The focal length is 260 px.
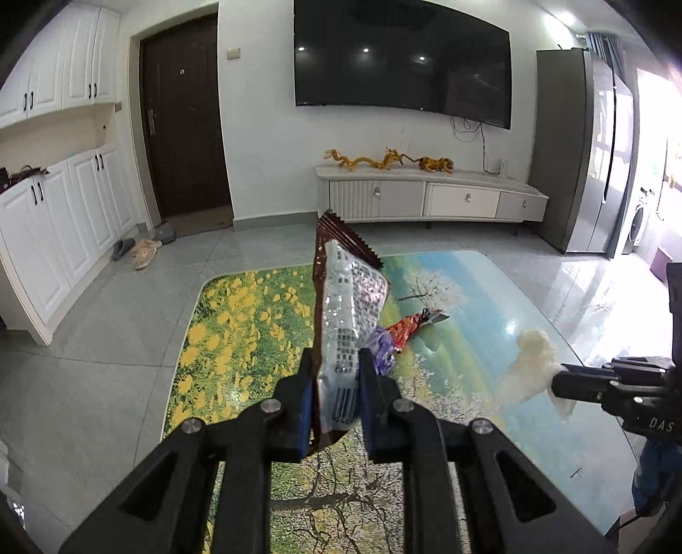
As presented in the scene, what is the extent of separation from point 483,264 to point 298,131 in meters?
1.428

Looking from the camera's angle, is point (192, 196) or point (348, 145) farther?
point (192, 196)

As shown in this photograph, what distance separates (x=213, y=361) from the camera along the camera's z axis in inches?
12.27

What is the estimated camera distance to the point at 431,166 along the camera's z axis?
1517 millimetres

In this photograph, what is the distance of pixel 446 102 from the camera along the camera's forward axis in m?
1.327

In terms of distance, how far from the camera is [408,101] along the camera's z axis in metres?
1.324

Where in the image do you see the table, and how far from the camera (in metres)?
(490, 307), 0.383 metres

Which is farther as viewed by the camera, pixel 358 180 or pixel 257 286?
pixel 358 180

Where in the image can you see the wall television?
(401,60)

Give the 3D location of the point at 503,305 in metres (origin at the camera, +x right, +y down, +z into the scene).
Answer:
(0.284, 0.031, 0.384)

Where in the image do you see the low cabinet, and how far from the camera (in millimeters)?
(431,198), 1518 millimeters

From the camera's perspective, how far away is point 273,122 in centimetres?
137.1

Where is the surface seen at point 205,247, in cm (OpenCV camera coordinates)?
(-89.3, -26.8, 160.1)

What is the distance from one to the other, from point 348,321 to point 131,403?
1.023 m

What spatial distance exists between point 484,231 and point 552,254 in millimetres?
616

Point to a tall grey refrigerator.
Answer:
(597, 149)

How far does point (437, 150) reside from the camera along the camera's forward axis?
5.184ft

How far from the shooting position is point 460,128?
1492mm

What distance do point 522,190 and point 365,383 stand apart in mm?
2173

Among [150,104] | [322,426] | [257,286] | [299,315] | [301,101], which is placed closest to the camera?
[322,426]

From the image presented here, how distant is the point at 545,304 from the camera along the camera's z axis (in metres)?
1.080
